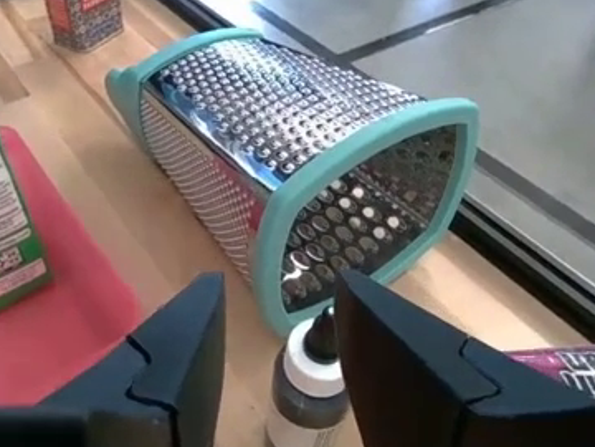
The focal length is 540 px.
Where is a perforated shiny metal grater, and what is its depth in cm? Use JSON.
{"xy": [314, 161], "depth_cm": 24.2}
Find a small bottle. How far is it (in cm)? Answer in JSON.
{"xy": [311, 401], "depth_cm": 20.8}
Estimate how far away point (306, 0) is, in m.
2.500
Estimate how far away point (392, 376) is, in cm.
7.7
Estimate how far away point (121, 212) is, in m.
0.380
